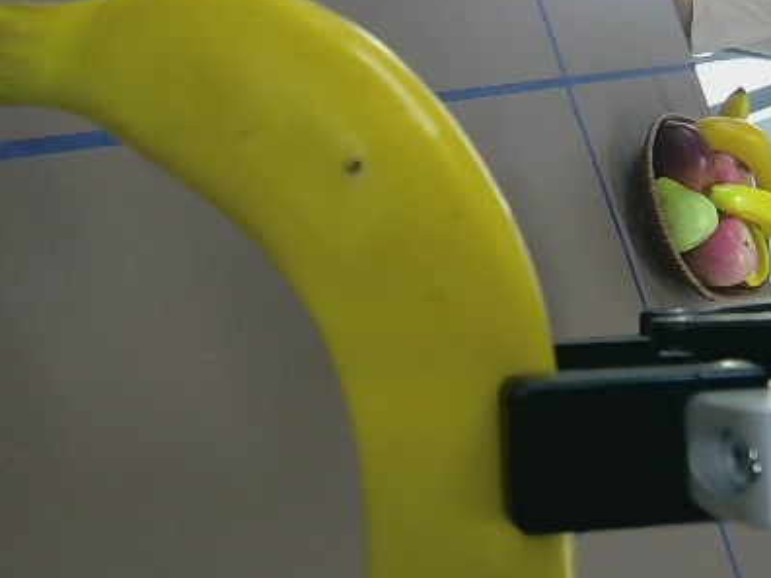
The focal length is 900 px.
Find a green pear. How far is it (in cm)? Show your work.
Location: (690, 215)
Opposite edges: (680, 184), (700, 243)
Size in the image = sqrt((700 - 680)^2 + (243 - 184)^2) = 62 px
Real size: about 6.9 cm
Depth = focal length * real size / size in the image = 900 * 6.9 / 62 = 100.2 cm
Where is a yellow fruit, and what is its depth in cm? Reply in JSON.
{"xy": [257, 94], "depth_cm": 13.3}
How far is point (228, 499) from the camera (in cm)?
53.3
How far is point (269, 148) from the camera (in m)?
0.134
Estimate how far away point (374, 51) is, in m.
0.138
